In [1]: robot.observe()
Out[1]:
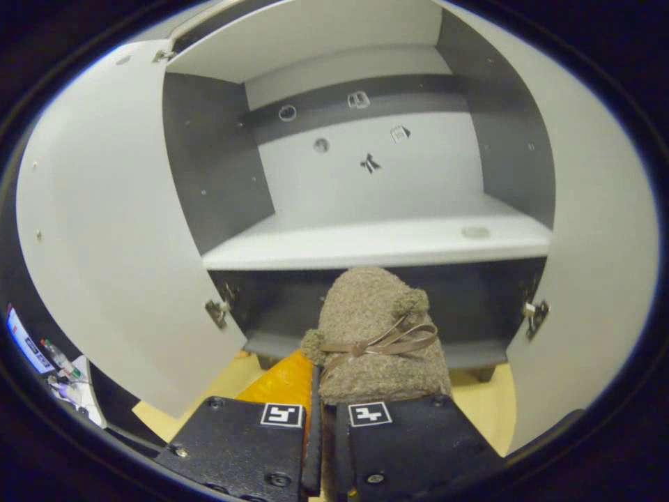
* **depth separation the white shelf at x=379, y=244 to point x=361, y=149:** 18.1 cm.
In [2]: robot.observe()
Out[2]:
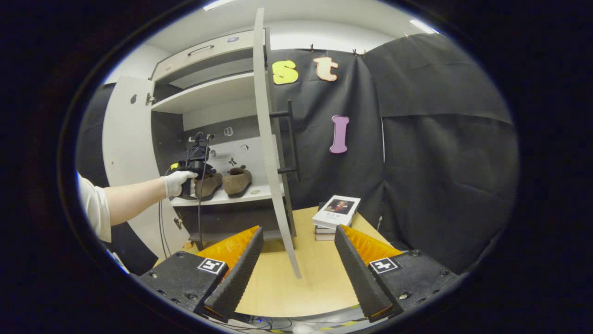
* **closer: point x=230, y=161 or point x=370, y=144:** Point x=230, y=161.
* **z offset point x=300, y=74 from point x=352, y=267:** 74.4 cm.
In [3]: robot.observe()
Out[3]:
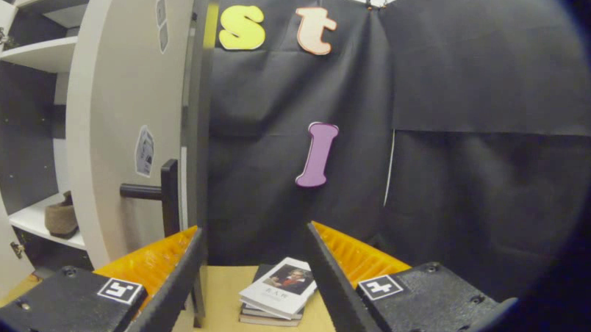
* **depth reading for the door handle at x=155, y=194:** 11.4 cm.
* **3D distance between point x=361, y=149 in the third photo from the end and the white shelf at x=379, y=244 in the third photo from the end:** 29.8 cm.
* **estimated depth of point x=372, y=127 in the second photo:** 92.7 cm.
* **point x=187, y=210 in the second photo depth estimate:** 53.4 cm.
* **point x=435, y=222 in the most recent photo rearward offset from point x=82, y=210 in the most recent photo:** 68.0 cm.
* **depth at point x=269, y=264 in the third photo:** 97.1 cm.
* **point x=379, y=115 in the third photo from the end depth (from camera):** 38.0 cm.
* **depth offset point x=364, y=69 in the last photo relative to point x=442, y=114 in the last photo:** 19.8 cm.
